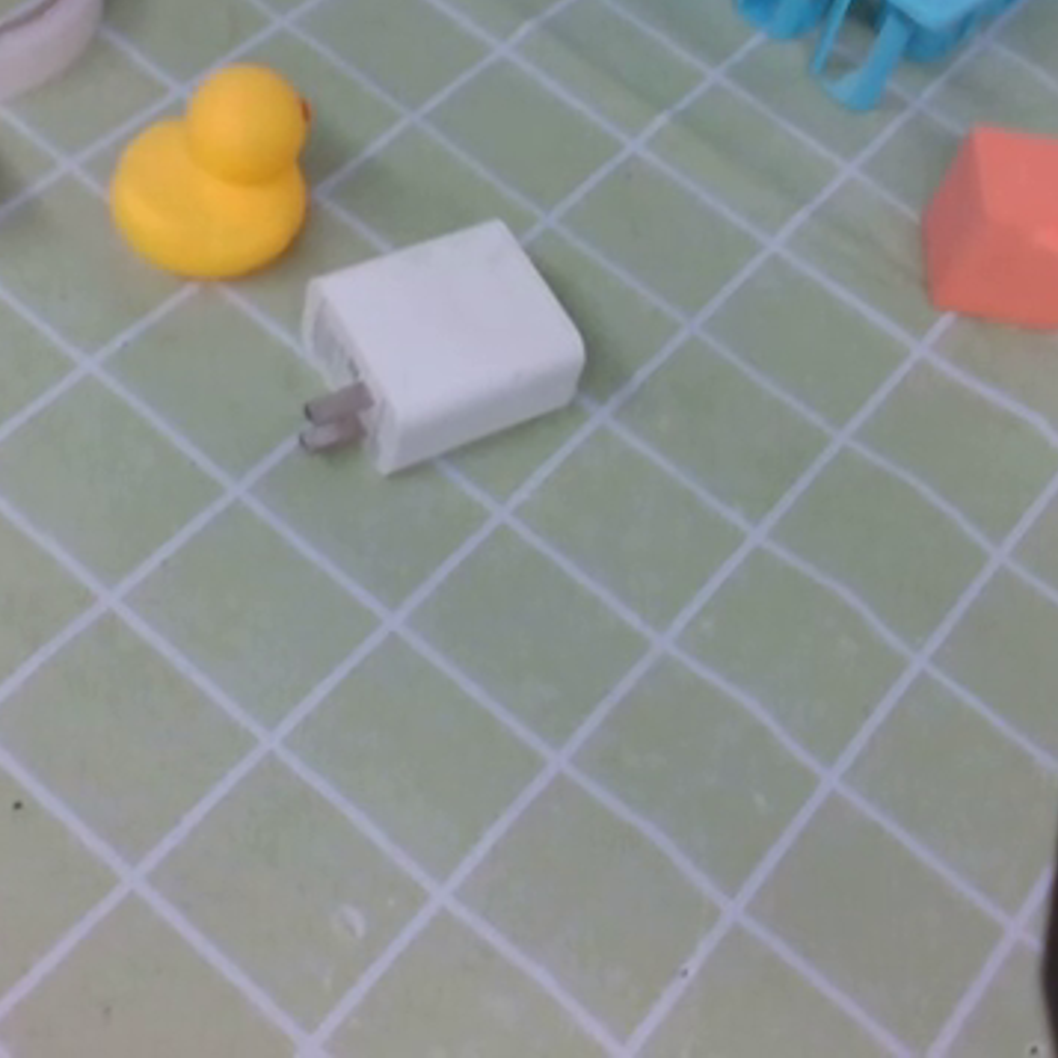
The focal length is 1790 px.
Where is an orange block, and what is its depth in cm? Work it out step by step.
Pixel: (1017, 223)
Opposite edges: (1003, 321), (1035, 134)
Apparent size = sqrt((1035 - 1003)**2 + (321 - 134)**2) = 190 px
Real size ~ 5.1 cm
Depth = focal length * real size / apparent size = 1790 * 5.1 / 190 = 48.0 cm
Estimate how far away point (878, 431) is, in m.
0.464
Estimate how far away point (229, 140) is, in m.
0.432
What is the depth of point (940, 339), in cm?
48.6
